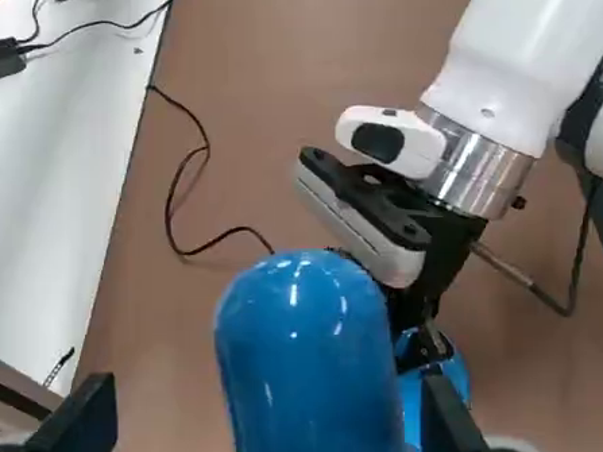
Operator: Range to the spot at pixel x=12, y=88, in metres? Use a full sentence.
Robot: The camera sees the spot at pixel x=12, y=88 at a depth of 0.805 m.
Operator: Estimate the distance between the camera and the blue lampshade seen at x=312, y=381. (in metres) Use a full sentence.
Robot: The blue lampshade seen at x=312, y=381 lies at roughly 0.146 m from the camera.
Operator: distance from camera to the spot at pixel x=382, y=145, in metres? Use a full sentence.
Robot: Seen from the camera, the spot at pixel x=382, y=145 lies at a depth of 0.327 m.
